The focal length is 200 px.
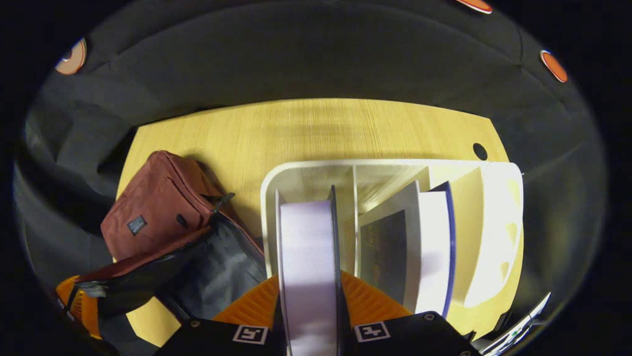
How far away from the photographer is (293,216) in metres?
0.13

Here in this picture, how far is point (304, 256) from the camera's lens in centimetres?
12.0

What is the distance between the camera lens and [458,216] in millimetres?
228

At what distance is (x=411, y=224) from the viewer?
0.425 ft

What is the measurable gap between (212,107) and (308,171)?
0.39 m

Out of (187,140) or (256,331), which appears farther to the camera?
(187,140)

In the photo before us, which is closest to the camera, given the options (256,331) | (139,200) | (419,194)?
(256,331)

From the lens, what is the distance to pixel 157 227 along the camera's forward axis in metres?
0.27

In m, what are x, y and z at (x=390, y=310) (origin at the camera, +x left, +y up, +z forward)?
(-0.042, -0.079, 0.080)

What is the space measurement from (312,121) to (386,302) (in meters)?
0.42

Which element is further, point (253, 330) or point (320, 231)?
point (320, 231)

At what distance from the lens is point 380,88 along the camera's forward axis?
15.31 inches

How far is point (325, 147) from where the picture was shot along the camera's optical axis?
1.364 ft

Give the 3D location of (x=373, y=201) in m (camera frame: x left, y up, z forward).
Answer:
(-0.100, -0.044, 0.333)

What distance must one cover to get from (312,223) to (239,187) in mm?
306

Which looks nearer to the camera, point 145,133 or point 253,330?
point 253,330

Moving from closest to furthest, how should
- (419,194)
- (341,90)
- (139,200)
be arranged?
(419,194)
(139,200)
(341,90)

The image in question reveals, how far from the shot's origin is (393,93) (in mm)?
407

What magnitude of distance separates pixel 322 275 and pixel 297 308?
3.0 cm

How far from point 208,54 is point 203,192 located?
0.28 meters

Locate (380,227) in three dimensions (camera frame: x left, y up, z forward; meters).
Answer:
(-0.070, -0.060, 0.201)

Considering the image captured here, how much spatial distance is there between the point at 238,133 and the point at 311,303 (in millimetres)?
435

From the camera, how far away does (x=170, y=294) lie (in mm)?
278
